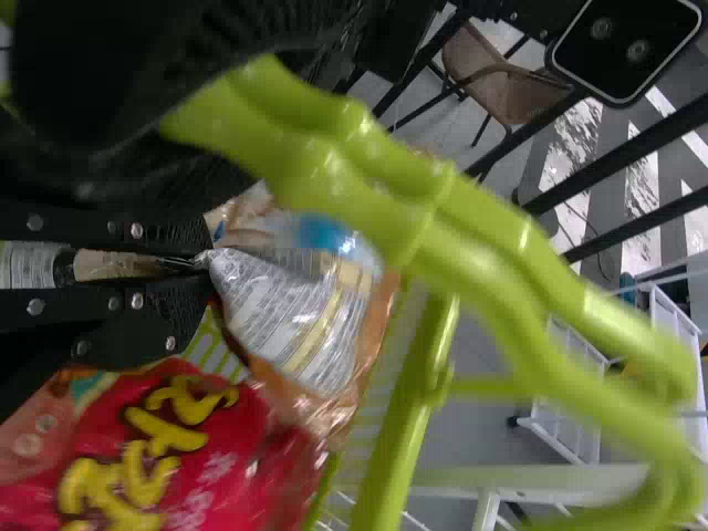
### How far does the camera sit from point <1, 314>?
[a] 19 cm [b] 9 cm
[b] 9 cm

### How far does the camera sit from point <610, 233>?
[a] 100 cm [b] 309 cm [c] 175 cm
[c] 175 cm

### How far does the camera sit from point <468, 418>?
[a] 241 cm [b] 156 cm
[b] 156 cm

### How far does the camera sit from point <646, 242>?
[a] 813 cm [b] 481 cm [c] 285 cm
[c] 285 cm

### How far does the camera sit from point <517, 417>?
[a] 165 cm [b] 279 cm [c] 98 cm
[a] 165 cm

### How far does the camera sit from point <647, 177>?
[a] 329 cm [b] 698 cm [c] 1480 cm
[a] 329 cm

